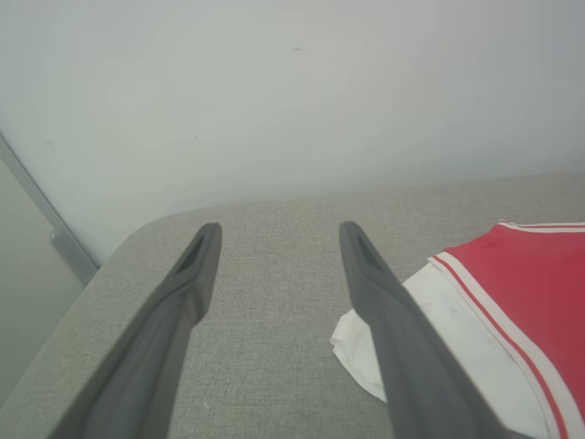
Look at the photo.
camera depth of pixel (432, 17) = 40.7 centimetres
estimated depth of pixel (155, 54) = 46.8 centimetres
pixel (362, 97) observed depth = 48.3 centimetres
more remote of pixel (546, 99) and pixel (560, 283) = Pixel (546, 99)
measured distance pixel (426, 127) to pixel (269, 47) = 29.2 centimetres
